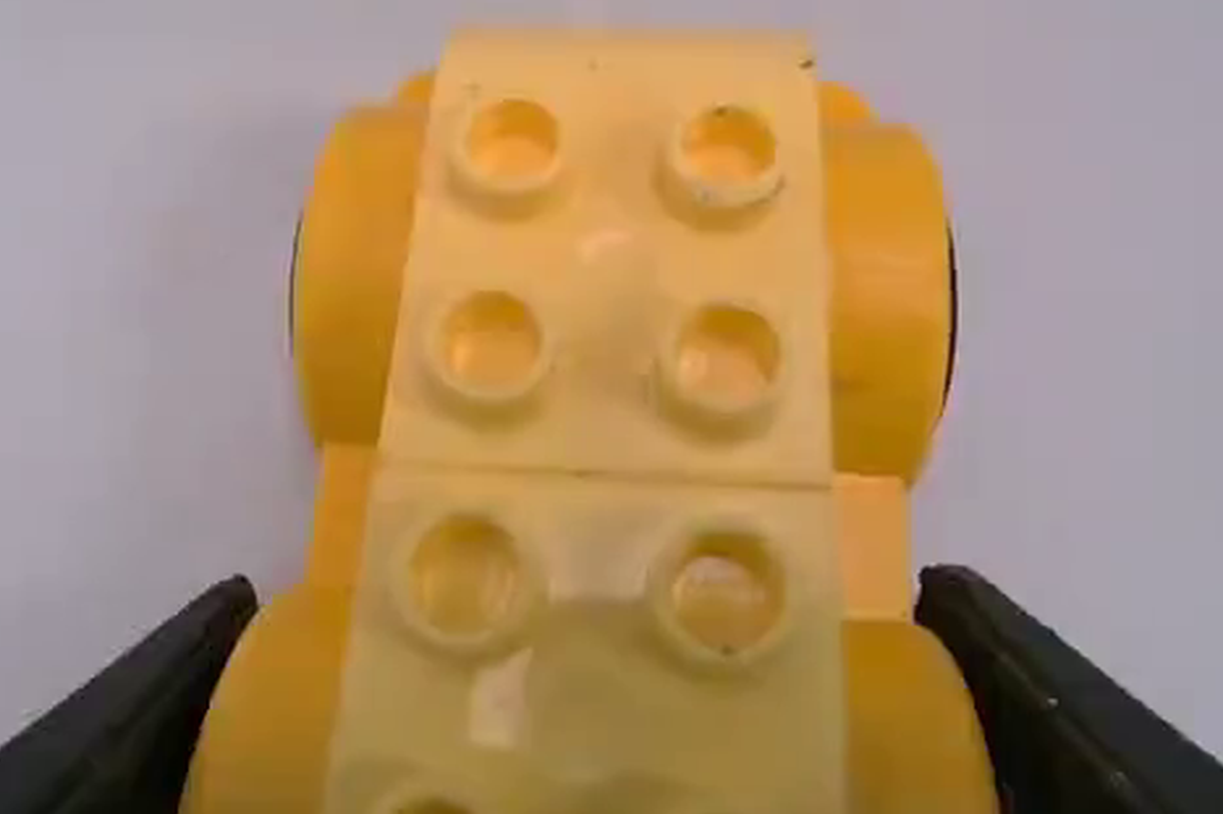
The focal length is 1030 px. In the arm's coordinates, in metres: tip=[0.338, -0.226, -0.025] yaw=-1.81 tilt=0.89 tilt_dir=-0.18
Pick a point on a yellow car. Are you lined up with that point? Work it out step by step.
Yellow car: pixel (608, 276)
Going straight down, the gripper lands at: (593, 629)
Error right in the image ~ 0.004 m
Error up in the image ~ 0.023 m
Image right, in the arm's axes = (cos(yaw), sin(yaw)) = (cos(-1.81), sin(-1.81)) = (-0.237, -0.972)
Image up, in the arm's axes = (-sin(yaw), cos(yaw)) = (0.972, -0.237)
Move = error right * image right + error up * image up = 0.004 * (-0.237, -0.972) + 0.023 * (0.972, -0.237) = (0.021, -0.009) m
Goal = tip + move = (0.338, -0.226) + (0.021, -0.009) = (0.359, -0.235) m
Distance to move = sqrt(0.021**2 + (-0.009)**2) = 0.023 m
Lined up (within 0.02 m)? 0.023 >= 0.02, so no
